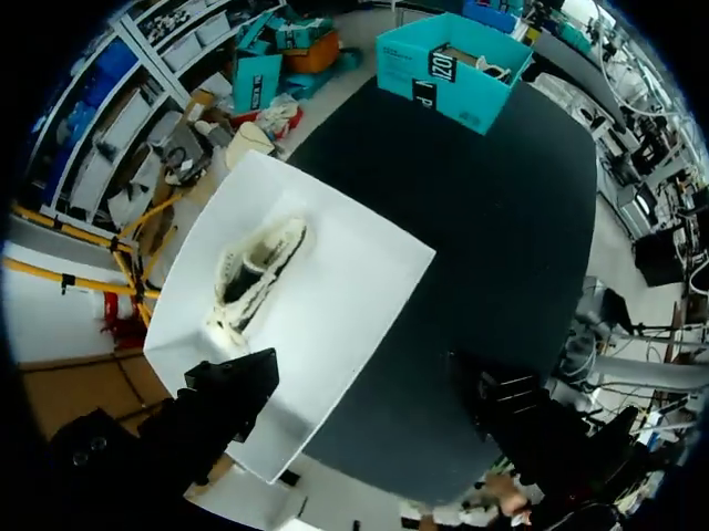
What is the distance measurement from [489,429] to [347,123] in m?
0.53

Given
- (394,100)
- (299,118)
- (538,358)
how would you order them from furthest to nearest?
(299,118) > (394,100) > (538,358)

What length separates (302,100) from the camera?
1365 millimetres

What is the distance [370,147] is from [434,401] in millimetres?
484

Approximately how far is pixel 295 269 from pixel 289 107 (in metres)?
1.40

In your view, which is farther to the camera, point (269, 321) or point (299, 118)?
point (299, 118)

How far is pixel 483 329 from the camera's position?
1.170 ft

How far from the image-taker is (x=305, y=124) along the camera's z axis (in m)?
1.32

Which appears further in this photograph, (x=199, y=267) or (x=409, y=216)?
(x=409, y=216)

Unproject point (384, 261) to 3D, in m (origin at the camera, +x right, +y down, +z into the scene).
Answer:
(0.037, -0.018, 0.378)

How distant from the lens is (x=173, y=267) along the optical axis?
10.09 inches

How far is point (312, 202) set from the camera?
1.167 feet

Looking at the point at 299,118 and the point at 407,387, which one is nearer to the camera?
the point at 407,387

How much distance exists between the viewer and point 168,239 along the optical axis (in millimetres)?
1280

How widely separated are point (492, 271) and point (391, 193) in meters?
0.23

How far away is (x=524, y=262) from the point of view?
369mm

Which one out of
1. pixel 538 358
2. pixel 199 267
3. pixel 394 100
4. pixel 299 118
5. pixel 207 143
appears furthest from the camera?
pixel 299 118

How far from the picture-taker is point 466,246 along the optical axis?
1.245 feet

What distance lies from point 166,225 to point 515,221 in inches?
78.80

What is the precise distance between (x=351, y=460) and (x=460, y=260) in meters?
0.41

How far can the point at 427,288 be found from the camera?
1.222ft

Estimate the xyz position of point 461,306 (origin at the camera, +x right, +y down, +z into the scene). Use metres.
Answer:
(0.166, 0.057, 0.365)

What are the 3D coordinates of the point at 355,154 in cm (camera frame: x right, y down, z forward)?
(-1.3, -23.1, 41.6)
